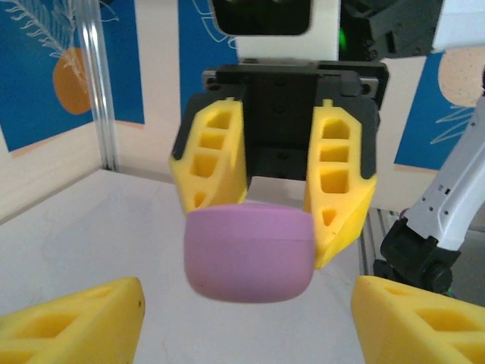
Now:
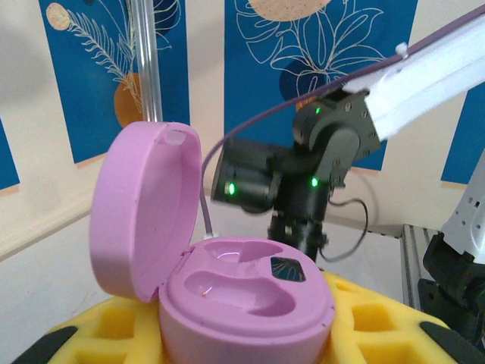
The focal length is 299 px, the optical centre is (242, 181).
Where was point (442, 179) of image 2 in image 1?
[396, 162]
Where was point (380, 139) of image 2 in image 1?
moved
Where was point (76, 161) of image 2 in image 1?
[11, 149]
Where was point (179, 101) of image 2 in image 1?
[130, 81]
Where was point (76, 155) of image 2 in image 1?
[11, 143]
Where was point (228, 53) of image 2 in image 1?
[182, 29]
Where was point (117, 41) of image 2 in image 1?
[51, 9]
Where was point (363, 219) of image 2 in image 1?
hidden
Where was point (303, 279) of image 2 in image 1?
moved
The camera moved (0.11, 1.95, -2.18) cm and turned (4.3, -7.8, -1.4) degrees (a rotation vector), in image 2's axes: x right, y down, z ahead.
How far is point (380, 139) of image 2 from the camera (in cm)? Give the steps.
Match in image 1: it moved, so can't triangulate
Depth: about 28.2 cm
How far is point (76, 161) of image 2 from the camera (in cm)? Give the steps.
Match in image 1: (11, 149)
Lens distortion: small
Corrected for the turn = (11, 149) rotated by (-4.3, 7.8, 1.4) degrees = (72, 169)
Shift in y = 169 - 161 = 8 px, too small to triangulate
Depth: about 70.1 cm
